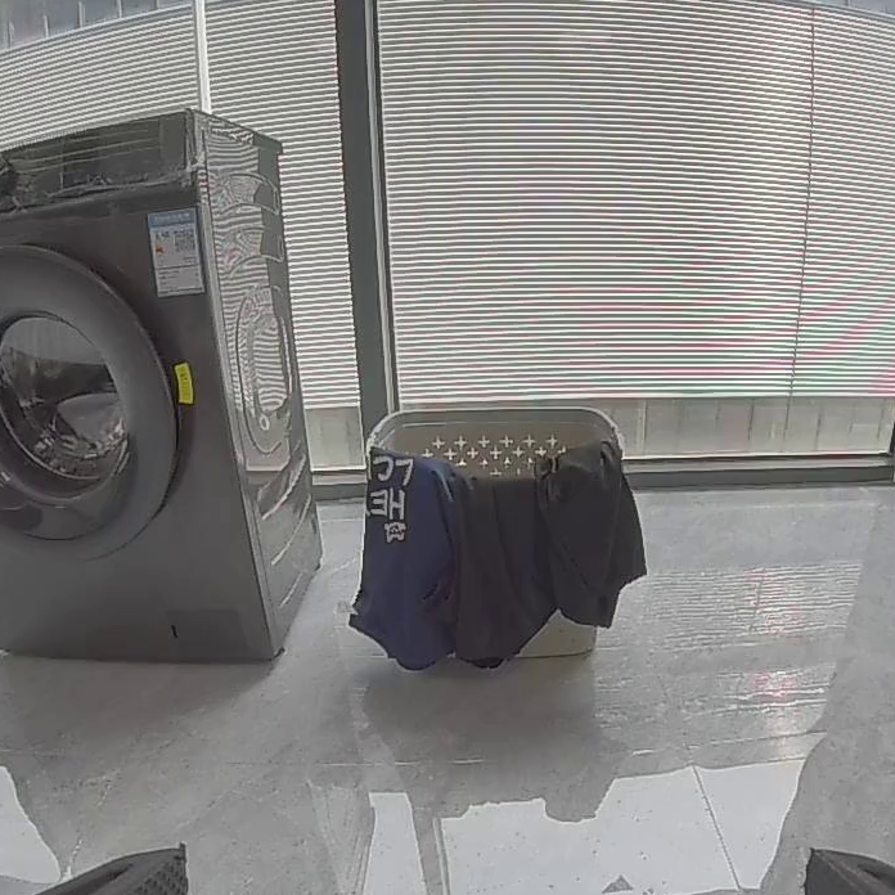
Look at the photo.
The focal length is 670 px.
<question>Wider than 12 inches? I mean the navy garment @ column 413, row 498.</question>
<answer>No.</answer>
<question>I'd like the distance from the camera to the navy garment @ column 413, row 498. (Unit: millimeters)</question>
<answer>Maybe 921 millimeters.</answer>
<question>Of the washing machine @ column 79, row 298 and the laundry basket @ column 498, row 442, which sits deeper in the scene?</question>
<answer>It would be the laundry basket.</answer>
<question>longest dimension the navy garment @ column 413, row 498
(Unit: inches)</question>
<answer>I'd say 11.9 inches.</answer>
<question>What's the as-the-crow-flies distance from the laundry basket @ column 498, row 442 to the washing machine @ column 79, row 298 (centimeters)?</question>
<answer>The distance is about 70.8 centimeters.</answer>
